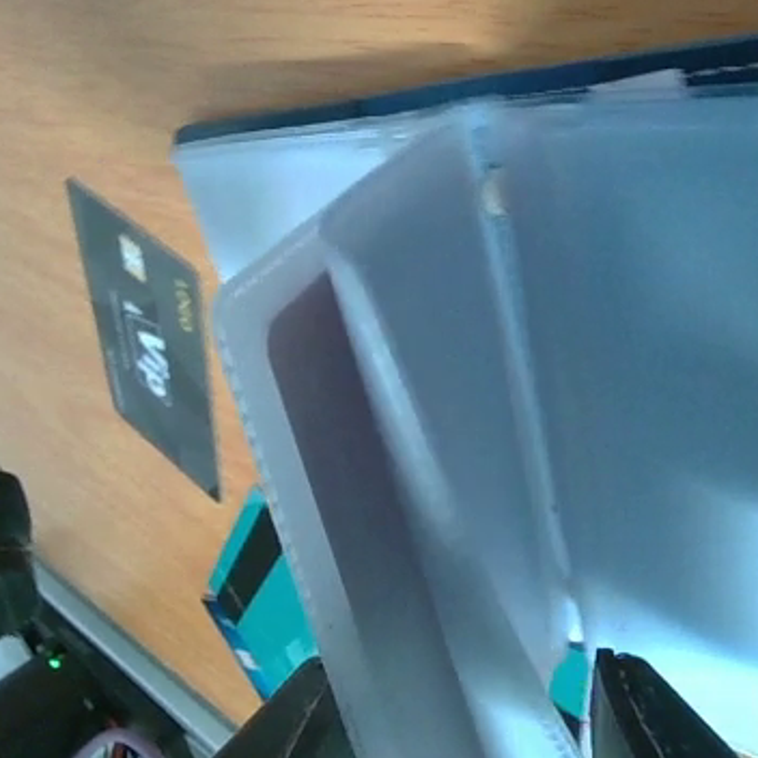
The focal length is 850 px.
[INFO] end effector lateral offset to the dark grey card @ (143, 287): 8.5 cm to the left
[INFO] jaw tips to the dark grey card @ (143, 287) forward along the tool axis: 13.4 cm
